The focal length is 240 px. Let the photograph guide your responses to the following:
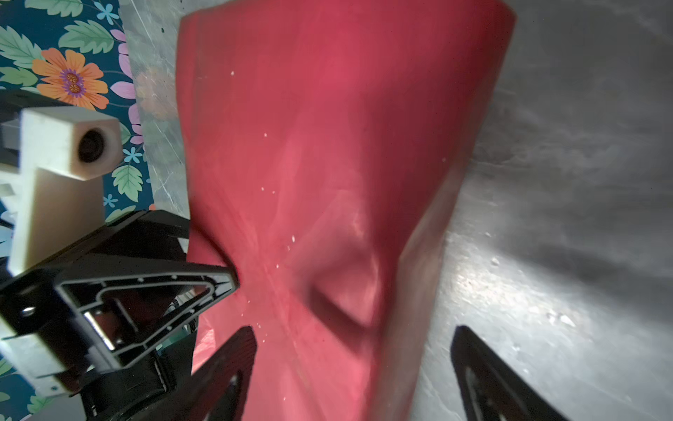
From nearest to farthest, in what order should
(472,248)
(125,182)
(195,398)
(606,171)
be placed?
1. (195,398)
2. (606,171)
3. (472,248)
4. (125,182)

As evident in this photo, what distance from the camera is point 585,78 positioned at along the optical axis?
9.3cm

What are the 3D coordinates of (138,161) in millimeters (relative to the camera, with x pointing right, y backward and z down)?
(-487, -534, -90)

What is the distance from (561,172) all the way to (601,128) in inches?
0.77

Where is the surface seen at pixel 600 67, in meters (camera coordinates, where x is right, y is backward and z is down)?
(0.095, -0.090, -0.049)

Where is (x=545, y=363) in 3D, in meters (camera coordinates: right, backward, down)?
(0.098, -0.119, 0.076)

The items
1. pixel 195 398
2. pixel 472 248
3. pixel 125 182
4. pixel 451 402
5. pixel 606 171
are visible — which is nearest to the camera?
pixel 195 398

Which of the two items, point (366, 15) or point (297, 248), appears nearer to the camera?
point (366, 15)

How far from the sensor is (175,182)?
1.334 feet

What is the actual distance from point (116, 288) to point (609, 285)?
0.787 ft

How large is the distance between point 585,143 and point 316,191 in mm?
111

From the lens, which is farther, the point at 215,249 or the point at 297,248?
the point at 215,249

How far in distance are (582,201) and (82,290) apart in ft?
0.788

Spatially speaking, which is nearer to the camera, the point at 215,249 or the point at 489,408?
the point at 489,408

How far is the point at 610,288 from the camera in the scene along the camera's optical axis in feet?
0.326

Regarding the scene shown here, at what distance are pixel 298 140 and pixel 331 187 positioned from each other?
22 millimetres

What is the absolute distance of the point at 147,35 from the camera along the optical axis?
359 millimetres

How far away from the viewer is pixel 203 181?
0.160m

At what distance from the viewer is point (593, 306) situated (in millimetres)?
104

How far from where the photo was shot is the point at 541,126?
0.103m

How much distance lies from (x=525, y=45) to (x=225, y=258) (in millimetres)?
202

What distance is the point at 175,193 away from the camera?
16.39 inches

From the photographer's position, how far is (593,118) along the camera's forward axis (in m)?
0.093
